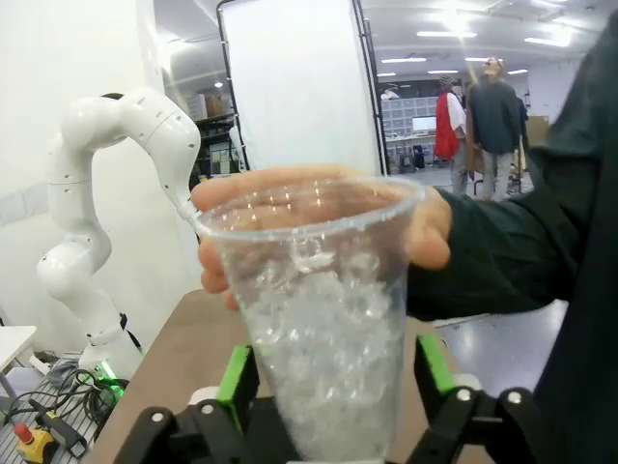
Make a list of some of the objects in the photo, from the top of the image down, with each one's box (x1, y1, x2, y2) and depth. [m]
1. white backdrop screen: [221, 0, 380, 174], 2.017 m
2. cardboard box: [206, 96, 224, 118], 5.780 m
3. computer monitor: [412, 117, 436, 131], 6.131 m
4. white table: [385, 134, 435, 144], 6.254 m

